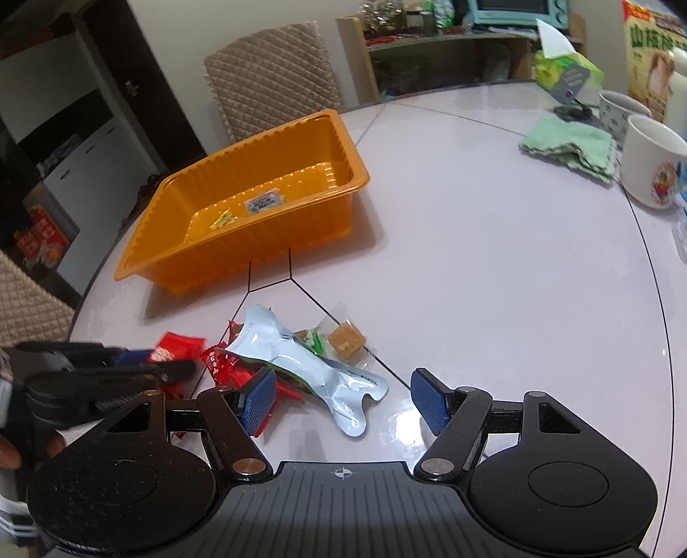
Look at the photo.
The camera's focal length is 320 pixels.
The estimated depth of the spot at (x=153, y=98) from the camera is 216 centimeters.
The estimated depth of the red packet at (x=176, y=348) from the camera is 24 centimeters.
The estimated depth of the tissue box at (x=547, y=69) from the camera is 40 centimeters.
The estimated depth of the green cloth at (x=571, y=146) from the camera is 27 centimeters.
The estimated depth of the spot at (x=515, y=201) from the camera is 28 centimeters.
The estimated depth of the brown candy at (x=346, y=339) from the camera is 22 centimeters.
Relative to the camera, the silver pouch at (x=309, y=365) sits at a depth of 20 centimeters.
A straight line from the green cloth at (x=571, y=146) to the spot at (x=569, y=349) would be 25 centimeters long.
